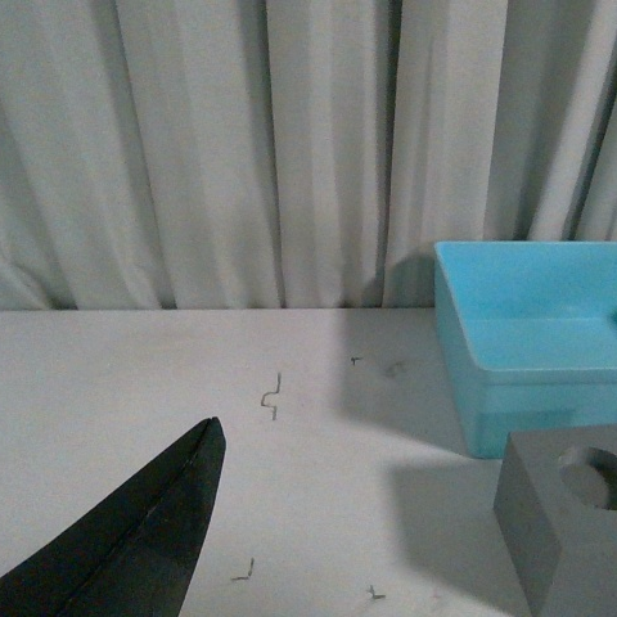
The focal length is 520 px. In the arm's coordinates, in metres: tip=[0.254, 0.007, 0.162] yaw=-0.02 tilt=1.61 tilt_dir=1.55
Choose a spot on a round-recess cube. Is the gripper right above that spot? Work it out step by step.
Round-recess cube: at (590, 527)
Spot straight below the gripper: below the picture
Gap right in the picture ≈ 0.117 m
Gap up in the picture ≈ 0.115 m
Picture right, in the arm's axes = (cos(yaw), sin(yaw)) = (cos(-0.02), sin(-0.02)) = (1.000, -0.020)
Picture up, in the arm's axes = (-sin(yaw), cos(yaw)) = (0.020, 1.000)
Move = gap right · picture right + gap up · picture up = 0.117 · (1.000, -0.020) + 0.115 · (0.020, 1.000) = (0.119, 0.113) m
Goal = tip + move = (0.254, 0.007) + (0.119, 0.113) = (0.373, 0.120) m
Length of the move = √(0.119² + 0.113²) = 0.164 m
Lined up (within 0.02 m)? 0.164 ≥ 0.02, so no
